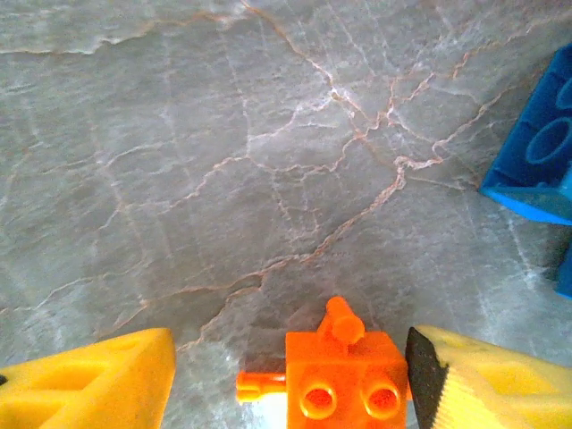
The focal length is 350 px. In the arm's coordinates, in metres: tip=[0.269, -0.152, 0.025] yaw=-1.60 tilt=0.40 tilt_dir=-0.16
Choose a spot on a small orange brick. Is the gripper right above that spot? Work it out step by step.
Small orange brick: pixel (344, 380)
Going straight down, the gripper lands at: (285, 335)
Gap right in the picture ≈ 0.014 m
Gap up in the picture ≈ -0.008 m
Picture right, in the arm's axes = (cos(yaw), sin(yaw)) = (cos(-1.60), sin(-1.60)) = (-0.029, -1.000)
Picture up, in the arm's axes = (-sin(yaw), cos(yaw)) = (1.000, -0.029)
Move = gap right × picture right + gap up × picture up = 0.014 × (-0.029, -1.000) + (-0.008) × (1.000, -0.029) = (-0.008, -0.014) m
New position = tip + move = (0.269, -0.152) + (-0.008, -0.014) = (0.261, -0.166) m
Distance to move = √((-0.008)² + (-0.014)²) = 0.016 m
Lined up (within 0.02 m)? 0.016 < 0.02, so yes
